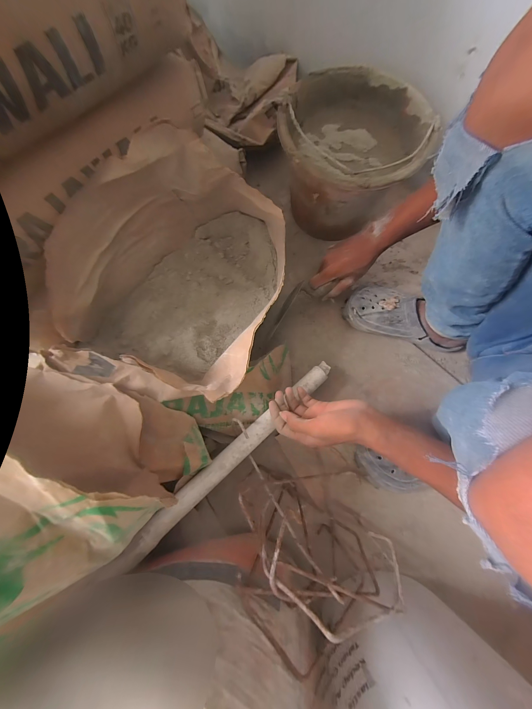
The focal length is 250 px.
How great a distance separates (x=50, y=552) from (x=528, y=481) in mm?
295

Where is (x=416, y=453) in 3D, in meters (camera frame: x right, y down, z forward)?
(0.189, 0.124, 0.312)

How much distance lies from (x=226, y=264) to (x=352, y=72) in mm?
435

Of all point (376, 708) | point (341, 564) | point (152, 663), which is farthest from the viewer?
point (341, 564)

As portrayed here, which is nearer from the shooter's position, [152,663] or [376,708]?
[152,663]

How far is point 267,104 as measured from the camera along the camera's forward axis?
1.770ft

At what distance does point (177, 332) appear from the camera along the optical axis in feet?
1.631

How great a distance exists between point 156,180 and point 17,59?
162 millimetres

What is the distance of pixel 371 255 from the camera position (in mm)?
446

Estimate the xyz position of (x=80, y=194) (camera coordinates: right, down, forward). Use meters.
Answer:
(-0.267, -0.230, 0.356)

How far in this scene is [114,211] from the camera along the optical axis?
0.398 metres

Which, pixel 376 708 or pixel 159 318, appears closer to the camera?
pixel 376 708

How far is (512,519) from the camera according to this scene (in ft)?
0.381

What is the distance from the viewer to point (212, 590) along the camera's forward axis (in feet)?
0.907

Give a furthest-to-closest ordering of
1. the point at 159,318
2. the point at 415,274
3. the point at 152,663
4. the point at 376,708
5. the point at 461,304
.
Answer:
the point at 415,274
the point at 159,318
the point at 461,304
the point at 376,708
the point at 152,663

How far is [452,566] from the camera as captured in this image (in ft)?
1.359

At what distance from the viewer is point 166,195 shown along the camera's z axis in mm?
437

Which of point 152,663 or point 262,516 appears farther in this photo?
point 262,516

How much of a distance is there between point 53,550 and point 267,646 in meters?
0.222

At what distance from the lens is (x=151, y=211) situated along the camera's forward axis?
447 mm

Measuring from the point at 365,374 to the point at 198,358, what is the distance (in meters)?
0.332

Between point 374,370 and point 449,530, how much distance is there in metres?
0.296

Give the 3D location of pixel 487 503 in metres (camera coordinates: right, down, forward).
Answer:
(0.117, 0.079, 0.131)
